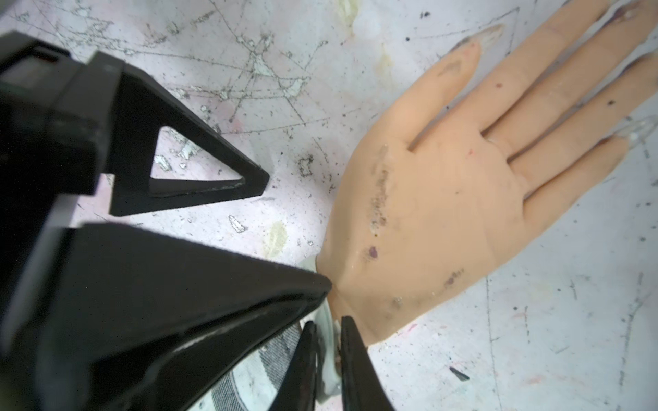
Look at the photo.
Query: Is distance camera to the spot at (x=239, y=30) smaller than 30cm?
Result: yes
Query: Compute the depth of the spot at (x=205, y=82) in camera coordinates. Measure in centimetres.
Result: roughly 15.5cm
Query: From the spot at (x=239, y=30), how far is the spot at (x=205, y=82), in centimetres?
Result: roughly 3.8cm
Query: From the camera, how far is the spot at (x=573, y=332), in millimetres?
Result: roughly 128mm
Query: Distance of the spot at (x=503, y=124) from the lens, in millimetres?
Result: roughly 107mm
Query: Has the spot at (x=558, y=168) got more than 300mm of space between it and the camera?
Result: no
